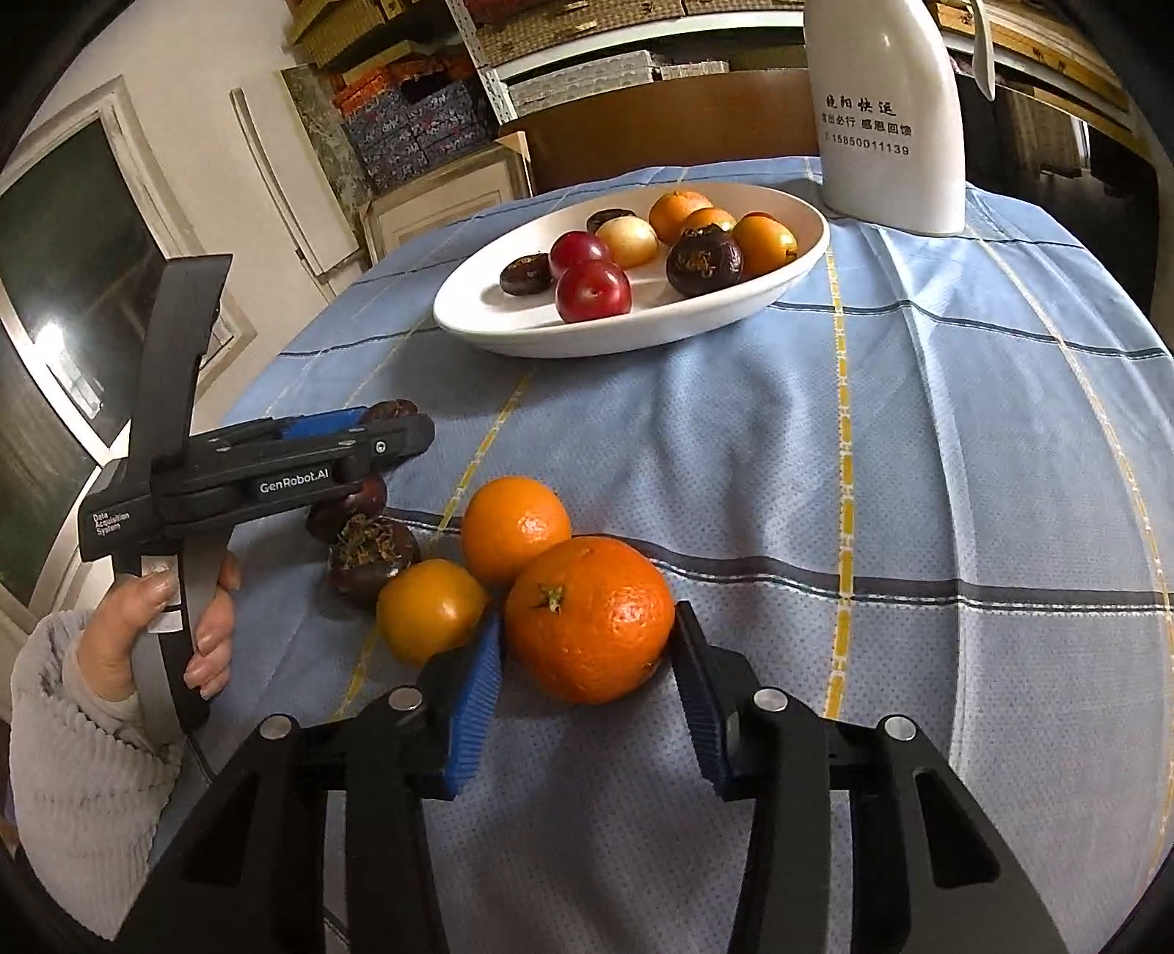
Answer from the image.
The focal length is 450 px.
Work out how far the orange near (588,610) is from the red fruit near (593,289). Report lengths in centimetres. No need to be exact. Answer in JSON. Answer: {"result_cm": 16}
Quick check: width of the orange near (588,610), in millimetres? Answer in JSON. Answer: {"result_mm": 40}
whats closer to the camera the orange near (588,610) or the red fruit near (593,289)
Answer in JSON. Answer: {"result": "orange"}
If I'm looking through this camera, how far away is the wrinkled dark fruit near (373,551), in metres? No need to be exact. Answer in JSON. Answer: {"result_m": 0.16}
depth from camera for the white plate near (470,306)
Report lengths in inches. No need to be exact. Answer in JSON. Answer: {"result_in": 11}
